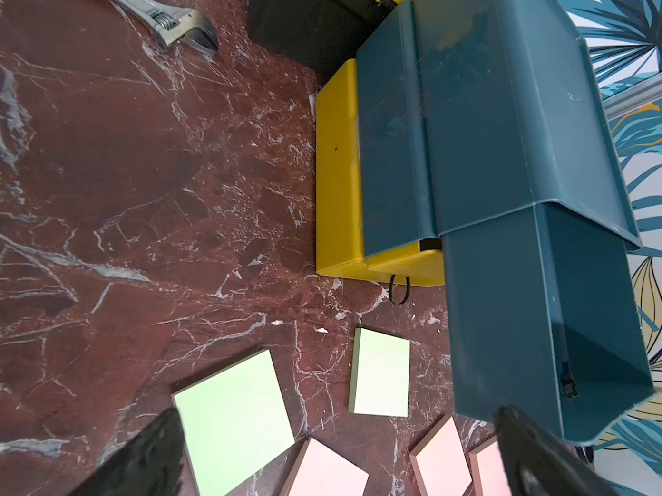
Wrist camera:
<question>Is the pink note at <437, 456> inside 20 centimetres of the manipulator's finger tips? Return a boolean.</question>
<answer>False</answer>
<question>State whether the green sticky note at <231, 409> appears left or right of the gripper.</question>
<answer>Left</answer>
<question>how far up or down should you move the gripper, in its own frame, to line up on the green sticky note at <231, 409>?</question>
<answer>Down 13.5 centimetres</answer>
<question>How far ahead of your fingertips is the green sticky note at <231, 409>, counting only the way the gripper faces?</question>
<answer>About 10.4 centimetres</answer>
